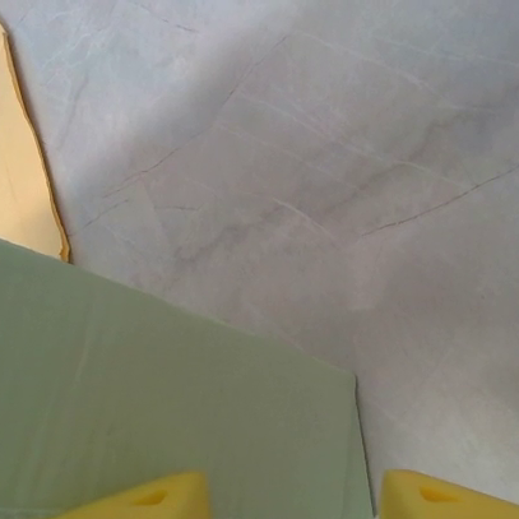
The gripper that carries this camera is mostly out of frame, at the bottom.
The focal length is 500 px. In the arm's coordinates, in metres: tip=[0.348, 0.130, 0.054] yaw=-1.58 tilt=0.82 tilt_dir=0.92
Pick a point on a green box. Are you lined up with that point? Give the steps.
Green box: at (111, 384)
Going straight down, the gripper lands at: (405, 444)
Gap right in the picture ~ -0.017 m
Gap up in the picture ~ 0.023 m
Picture right, in the arm's axes = (cos(yaw), sin(yaw)) = (cos(-1.58), sin(-1.58)) = (-0.009, -1.000)
Picture up, in the arm's axes = (-sin(yaw), cos(yaw)) = (1.000, -0.009)
Move = gap right * picture right + gap up * picture up = -0.017 * (-0.009, -1.000) + 0.023 * (1.000, -0.009) = (0.023, 0.017) m
Target = tip + move = (0.348, 0.130) + (0.023, 0.017) = (0.371, 0.147) m
Length of the move = sqrt(0.023**2 + 0.017**2) = 0.029 m
Lined up (within 0.02 m)? 0.029 >= 0.02, so no
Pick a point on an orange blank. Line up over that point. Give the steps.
Orange blank: at (3, 165)
Going straight down, the gripper lands at: (405, 444)
Gap right in the picture ~ -0.250 m
Gap up in the picture ~ 0.120 m
Picture right, in the arm's axes = (cos(yaw), sin(yaw)) = (cos(-1.58), sin(-1.58)) = (-0.009, -1.000)
Picture up, in the arm's axes = (-sin(yaw), cos(yaw)) = (1.000, -0.009)
Move = gap right * picture right + gap up * picture up = -0.250 * (-0.009, -1.000) + 0.120 * (1.000, -0.009) = (0.122, 0.249) m
Target = tip + move = (0.348, 0.130) + (0.122, 0.249) = (0.470, 0.379) m
Length of the move = sqrt(0.122**2 + 0.249**2) = 0.277 m
Lined up before moving (within 0.02 m)? 0.277 >= 0.02, so no
